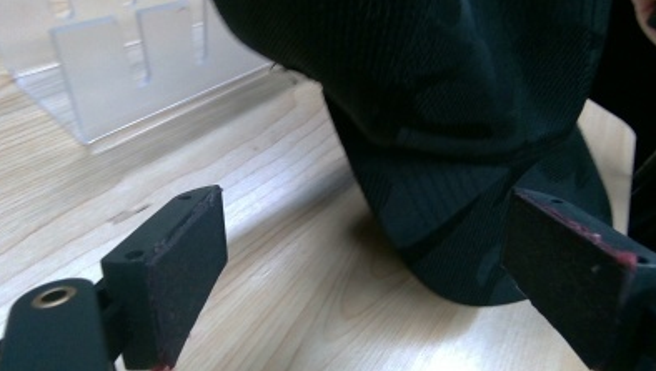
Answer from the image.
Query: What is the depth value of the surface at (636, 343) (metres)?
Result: 0.064 metres
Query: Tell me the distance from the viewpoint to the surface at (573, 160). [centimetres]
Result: 18.6 centimetres
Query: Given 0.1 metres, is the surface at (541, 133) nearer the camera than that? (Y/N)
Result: N
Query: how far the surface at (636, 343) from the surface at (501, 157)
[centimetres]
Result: 11.9 centimetres
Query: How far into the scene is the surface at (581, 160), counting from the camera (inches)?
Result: 7.5 inches
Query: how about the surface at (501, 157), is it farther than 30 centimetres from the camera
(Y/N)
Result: N
